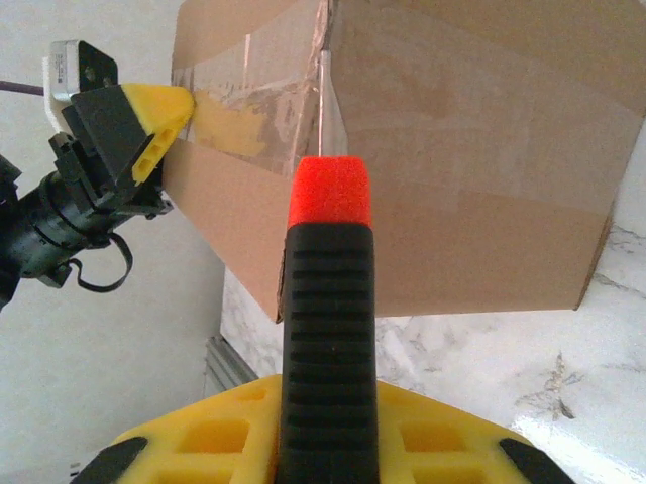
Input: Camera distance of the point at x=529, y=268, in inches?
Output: Looks like 6.4 inches.
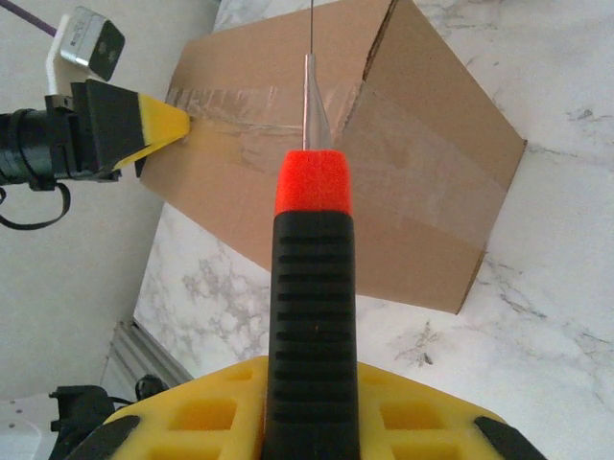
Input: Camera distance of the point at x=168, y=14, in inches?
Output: Looks like 29.4 inches.
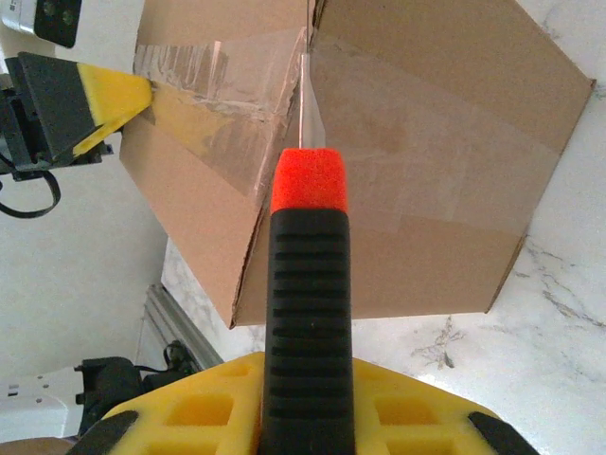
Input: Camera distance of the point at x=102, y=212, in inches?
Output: Looks like 27.3 inches.
